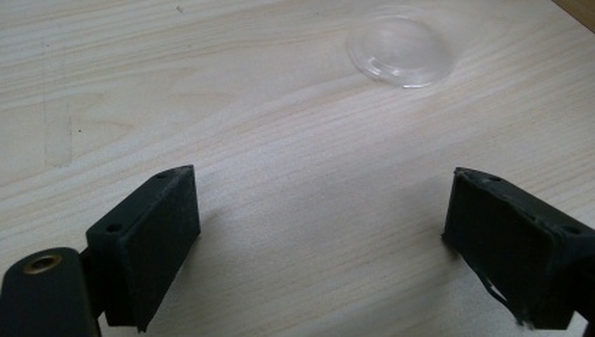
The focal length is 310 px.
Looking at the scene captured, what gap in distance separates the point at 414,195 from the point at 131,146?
0.107 metres

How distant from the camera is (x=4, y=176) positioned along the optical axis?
111mm

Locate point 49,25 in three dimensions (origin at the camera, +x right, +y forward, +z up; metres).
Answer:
(-0.123, 0.150, 0.071)

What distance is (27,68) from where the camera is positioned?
13.7 centimetres

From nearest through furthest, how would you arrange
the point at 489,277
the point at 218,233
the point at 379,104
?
the point at 489,277 → the point at 218,233 → the point at 379,104

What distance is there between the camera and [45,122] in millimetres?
122

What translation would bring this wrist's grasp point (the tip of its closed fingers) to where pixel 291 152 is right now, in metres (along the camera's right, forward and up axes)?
(-0.012, 0.001, 0.014)

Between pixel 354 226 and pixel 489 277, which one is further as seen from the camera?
pixel 354 226

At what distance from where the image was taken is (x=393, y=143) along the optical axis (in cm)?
11.7

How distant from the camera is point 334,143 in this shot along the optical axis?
0.117m

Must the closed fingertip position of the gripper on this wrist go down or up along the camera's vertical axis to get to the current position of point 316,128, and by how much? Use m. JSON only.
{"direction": "up", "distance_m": 0.023}

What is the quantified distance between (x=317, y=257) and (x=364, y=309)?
0.020 metres

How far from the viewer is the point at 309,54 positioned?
0.458 ft

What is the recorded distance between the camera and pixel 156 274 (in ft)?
0.223

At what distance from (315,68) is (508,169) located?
8.7 cm

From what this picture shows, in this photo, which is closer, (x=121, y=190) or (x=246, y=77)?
(x=121, y=190)

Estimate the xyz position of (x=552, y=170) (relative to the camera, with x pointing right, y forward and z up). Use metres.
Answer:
(0.093, 0.111, -0.001)

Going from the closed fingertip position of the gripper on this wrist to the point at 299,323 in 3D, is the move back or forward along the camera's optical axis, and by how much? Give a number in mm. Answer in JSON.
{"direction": "back", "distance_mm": 26}

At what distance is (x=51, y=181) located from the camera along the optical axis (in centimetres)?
11.0

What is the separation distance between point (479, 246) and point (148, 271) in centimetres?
7.9

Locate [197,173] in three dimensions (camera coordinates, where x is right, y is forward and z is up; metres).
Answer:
(-0.037, 0.111, -0.002)

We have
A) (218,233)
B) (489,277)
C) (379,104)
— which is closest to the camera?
(489,277)

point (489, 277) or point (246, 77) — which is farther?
point (246, 77)

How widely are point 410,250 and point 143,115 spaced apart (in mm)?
113

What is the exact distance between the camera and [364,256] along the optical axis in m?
0.097

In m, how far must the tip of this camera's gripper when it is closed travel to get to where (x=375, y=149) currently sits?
0.025

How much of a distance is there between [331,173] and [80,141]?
98 millimetres
